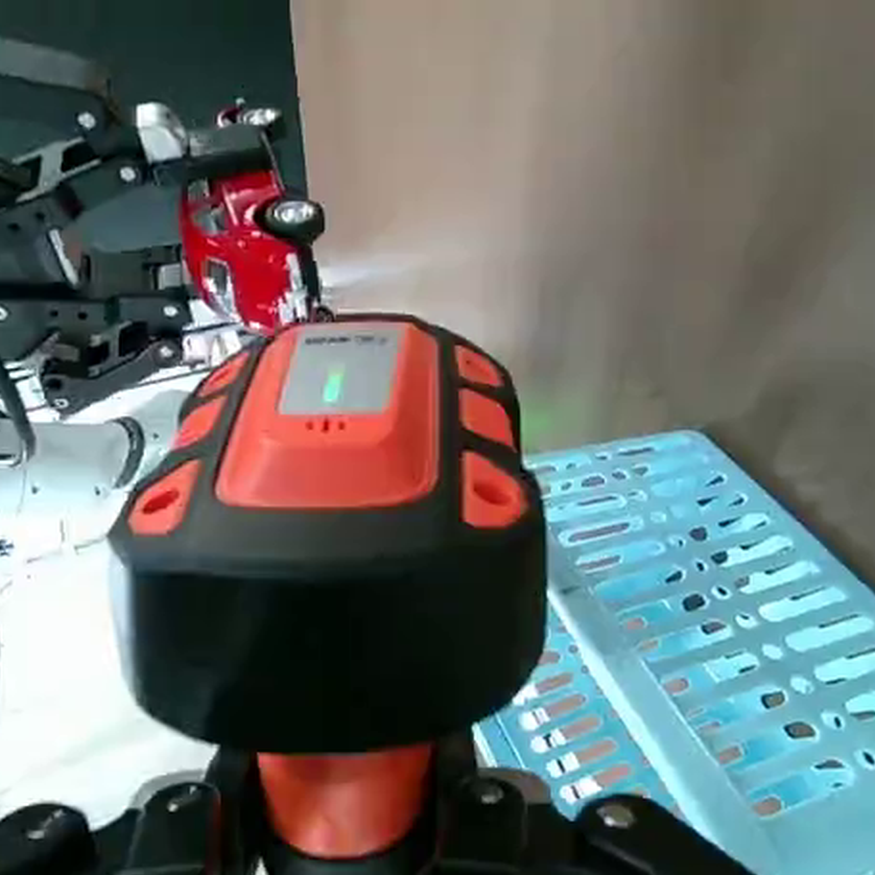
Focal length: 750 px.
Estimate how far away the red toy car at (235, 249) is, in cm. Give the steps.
Actual span: about 5.7 cm
Edge pixels: (187, 262), (323, 228)
Span in the image = sqrt((323 - 187)^2 + (262 - 228)^2) = 140 px
Distance = focal length * actual span / span in the image = 750 * 5.7 / 140 = 30.5 cm
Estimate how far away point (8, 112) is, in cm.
27.3
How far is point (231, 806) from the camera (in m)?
0.113
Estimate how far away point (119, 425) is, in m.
0.558
